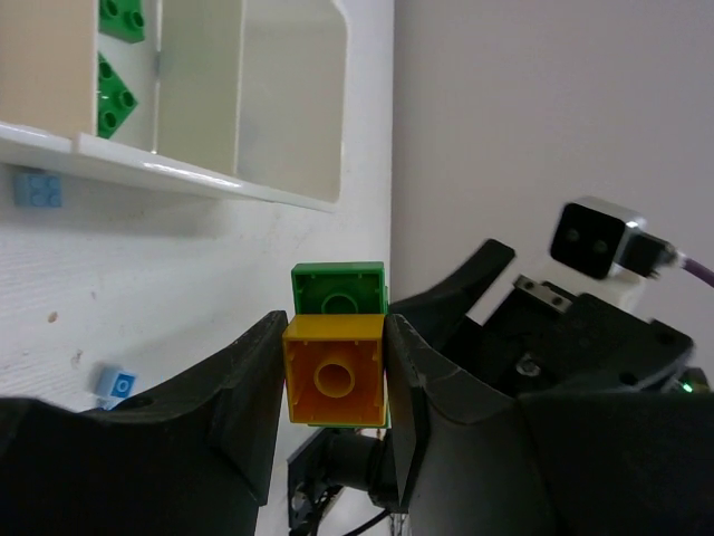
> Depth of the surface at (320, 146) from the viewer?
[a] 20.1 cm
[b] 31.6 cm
b
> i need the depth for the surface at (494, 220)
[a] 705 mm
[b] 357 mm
a
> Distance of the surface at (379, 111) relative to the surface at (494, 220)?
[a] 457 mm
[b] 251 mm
b
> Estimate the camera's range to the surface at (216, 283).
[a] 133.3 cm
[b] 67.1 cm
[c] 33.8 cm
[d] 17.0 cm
c
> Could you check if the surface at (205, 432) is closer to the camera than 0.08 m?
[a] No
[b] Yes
b
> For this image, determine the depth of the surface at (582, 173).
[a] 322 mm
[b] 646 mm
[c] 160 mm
b
